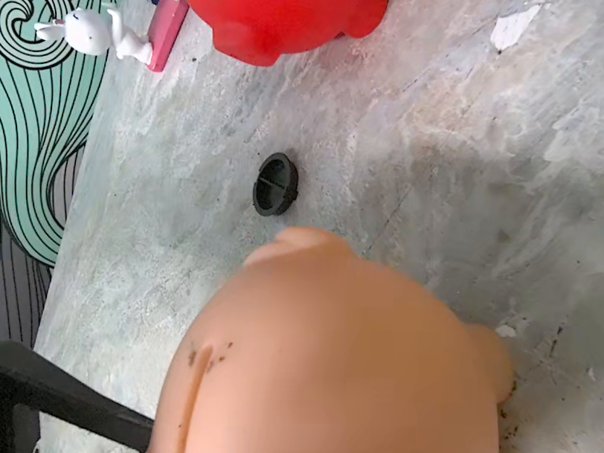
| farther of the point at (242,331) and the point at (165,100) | The point at (165,100). |
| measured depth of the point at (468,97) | 20.8 cm. |
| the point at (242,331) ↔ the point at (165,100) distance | 36.8 cm. |
